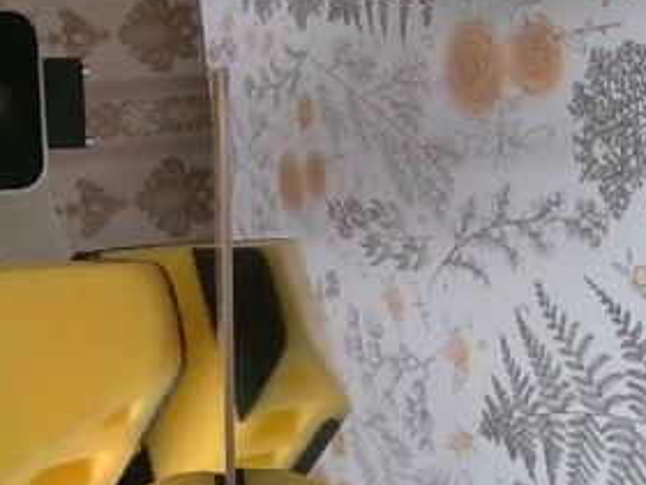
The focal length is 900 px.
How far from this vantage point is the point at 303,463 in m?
0.168

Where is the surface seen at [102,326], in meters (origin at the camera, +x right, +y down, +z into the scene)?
(-0.030, 0.011, 0.119)

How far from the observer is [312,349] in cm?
13.8

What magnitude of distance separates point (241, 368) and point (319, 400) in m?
0.019

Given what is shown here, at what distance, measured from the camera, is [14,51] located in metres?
0.196

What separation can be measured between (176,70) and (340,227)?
11.85 inches

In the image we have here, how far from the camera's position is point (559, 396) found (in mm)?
367

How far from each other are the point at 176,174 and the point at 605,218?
1.605 ft

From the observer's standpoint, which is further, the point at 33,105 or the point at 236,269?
the point at 33,105

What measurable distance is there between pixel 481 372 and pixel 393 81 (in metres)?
0.144

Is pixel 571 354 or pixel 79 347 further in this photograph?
pixel 571 354

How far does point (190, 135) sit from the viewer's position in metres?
0.763

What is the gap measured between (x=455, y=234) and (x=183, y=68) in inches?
16.20

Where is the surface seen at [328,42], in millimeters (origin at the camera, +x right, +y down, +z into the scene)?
(3, -112, 503)

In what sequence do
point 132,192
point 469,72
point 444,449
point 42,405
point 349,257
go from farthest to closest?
point 132,192 > point 349,257 > point 444,449 > point 469,72 > point 42,405

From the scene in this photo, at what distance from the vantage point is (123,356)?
0.389 ft

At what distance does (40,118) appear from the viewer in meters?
0.201

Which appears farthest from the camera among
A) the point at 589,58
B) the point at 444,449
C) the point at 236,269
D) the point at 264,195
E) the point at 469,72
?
the point at 264,195

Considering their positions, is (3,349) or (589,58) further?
(589,58)

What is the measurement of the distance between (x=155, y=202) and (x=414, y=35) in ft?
1.263

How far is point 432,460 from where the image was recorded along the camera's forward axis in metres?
0.467

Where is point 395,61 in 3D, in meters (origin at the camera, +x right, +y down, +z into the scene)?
(0.035, -0.088, 0.440)

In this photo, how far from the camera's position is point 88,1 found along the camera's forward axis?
0.720 metres
